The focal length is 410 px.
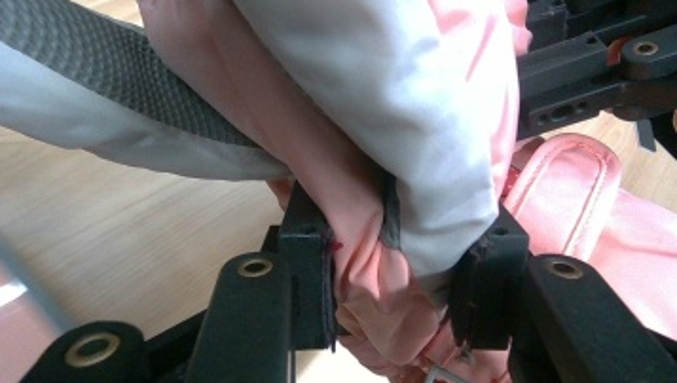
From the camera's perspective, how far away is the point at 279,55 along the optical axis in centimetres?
6.3

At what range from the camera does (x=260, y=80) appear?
7.4 centimetres

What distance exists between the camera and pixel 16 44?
65 millimetres

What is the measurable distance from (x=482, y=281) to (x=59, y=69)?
0.274 feet

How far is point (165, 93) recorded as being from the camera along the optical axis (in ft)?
0.271

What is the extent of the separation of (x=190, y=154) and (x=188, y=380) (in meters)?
0.048

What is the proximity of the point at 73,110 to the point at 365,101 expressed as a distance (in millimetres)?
51

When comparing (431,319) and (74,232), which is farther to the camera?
(74,232)

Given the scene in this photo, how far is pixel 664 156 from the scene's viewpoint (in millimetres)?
445

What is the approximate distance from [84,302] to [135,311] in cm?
2.5

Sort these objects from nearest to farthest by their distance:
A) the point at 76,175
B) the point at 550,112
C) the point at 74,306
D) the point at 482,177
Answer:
the point at 482,177 < the point at 550,112 < the point at 74,306 < the point at 76,175

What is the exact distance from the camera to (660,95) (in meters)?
0.103

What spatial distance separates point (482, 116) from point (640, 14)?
9.2cm

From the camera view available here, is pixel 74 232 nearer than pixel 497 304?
No

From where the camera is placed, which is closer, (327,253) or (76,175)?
(327,253)

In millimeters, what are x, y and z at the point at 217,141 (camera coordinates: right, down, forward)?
(-25, -10, 86)

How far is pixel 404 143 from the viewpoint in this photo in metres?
0.066

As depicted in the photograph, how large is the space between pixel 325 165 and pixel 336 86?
0.070 ft

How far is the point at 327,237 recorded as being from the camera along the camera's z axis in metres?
0.082

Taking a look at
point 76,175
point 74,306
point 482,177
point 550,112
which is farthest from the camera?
point 76,175

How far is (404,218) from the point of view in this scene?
0.255ft

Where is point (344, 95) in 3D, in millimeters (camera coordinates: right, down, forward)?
(1, -15, 62)

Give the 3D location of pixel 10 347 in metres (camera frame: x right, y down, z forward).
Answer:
(-0.154, 0.073, 0.195)
